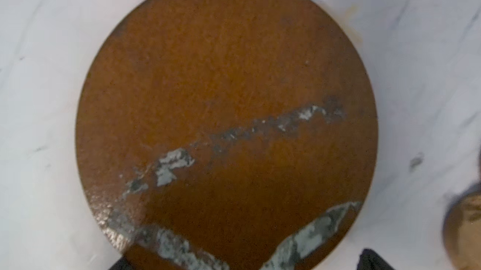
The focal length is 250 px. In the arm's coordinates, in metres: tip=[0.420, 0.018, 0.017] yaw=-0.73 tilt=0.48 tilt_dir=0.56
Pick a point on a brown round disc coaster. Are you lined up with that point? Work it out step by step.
Brown round disc coaster: pixel (224, 107)
Where the gripper would land: (249, 251)
Offset right in the picture ≈ -0.009 m
Offset up in the picture ≈ 0.052 m
Picture right, in the arm's axes = (cos(yaw), sin(yaw)) = (cos(-0.73), sin(-0.73)) = (0.745, -0.667)
Picture up, in the arm's axes = (-sin(yaw), cos(yaw)) = (0.667, 0.745)
Move = offset right × picture right + offset up × picture up = -0.009 × (0.745, -0.667) + 0.052 × (0.667, 0.745) = (0.028, 0.045) m
Goal = tip + move = (0.420, 0.018) + (0.028, 0.045) = (0.448, 0.063) m
Distance to move = √(0.028² + 0.045²) = 0.053 m
Lined up (within 0.02 m)? 0.053 ≥ 0.02, so no
